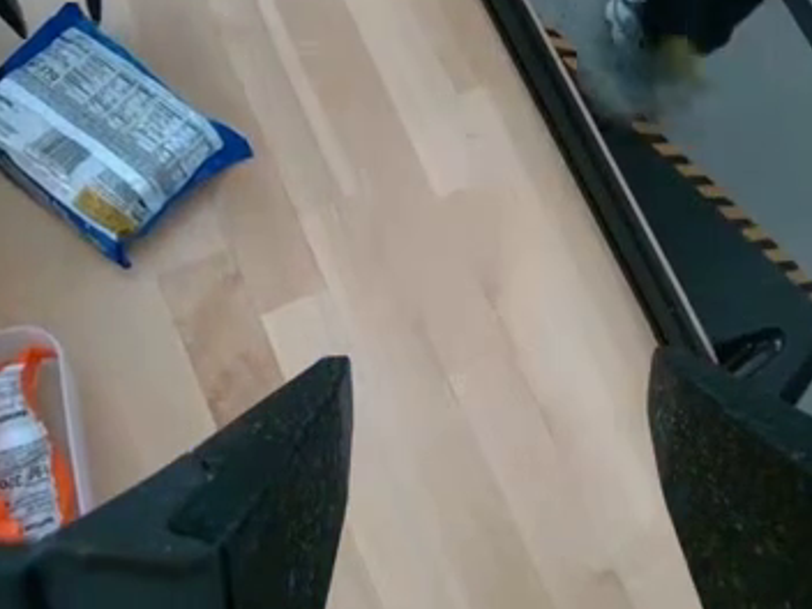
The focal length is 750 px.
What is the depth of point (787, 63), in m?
1.754
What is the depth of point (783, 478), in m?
0.073
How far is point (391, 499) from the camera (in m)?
0.455
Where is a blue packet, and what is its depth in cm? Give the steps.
Pixel: (72, 118)
Edge pixels: (1, 67), (172, 201)
Apparent span = √((172 - 1)² + (201 - 67)²) = 217 px
True span ≈ 12.5 cm
Depth = focal length · true span / apparent span = 750 · 12.5 / 217 = 43.2 cm
